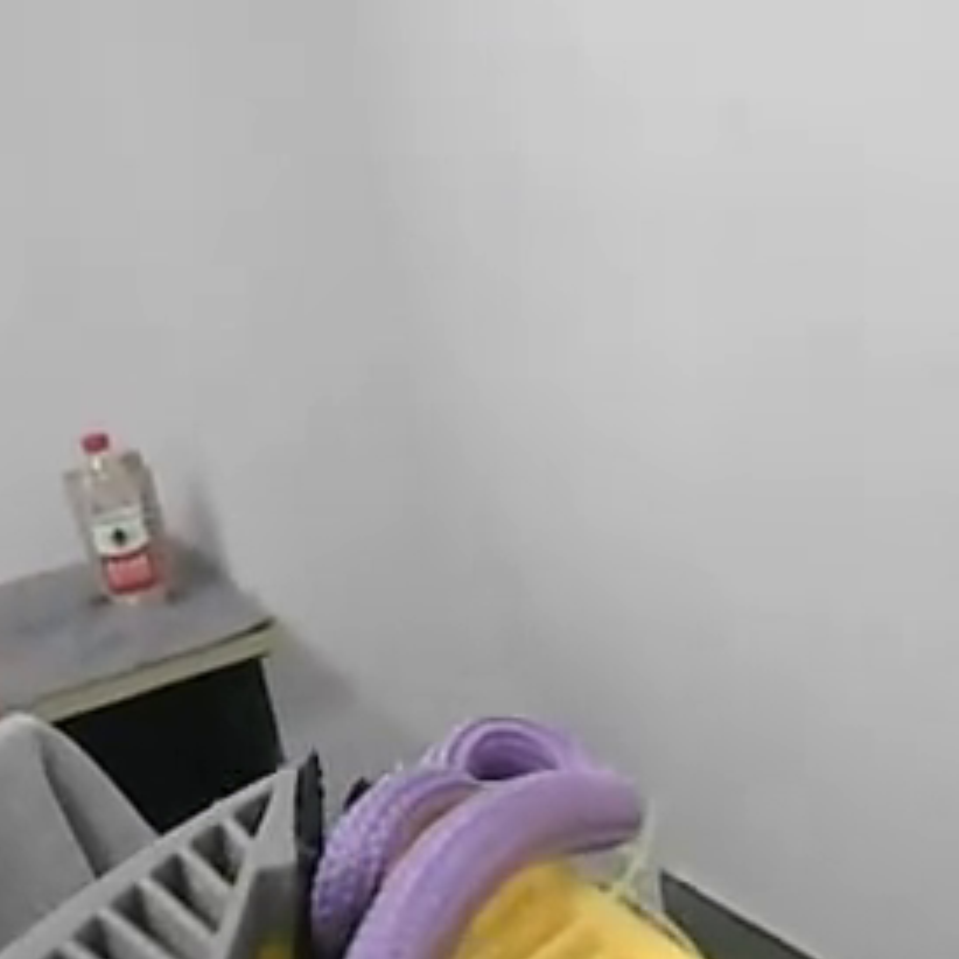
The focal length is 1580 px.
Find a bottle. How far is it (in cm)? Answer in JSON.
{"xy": [113, 491], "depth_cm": 205.3}
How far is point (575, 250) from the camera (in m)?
1.510
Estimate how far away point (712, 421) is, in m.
1.385
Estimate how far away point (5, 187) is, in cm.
203.0
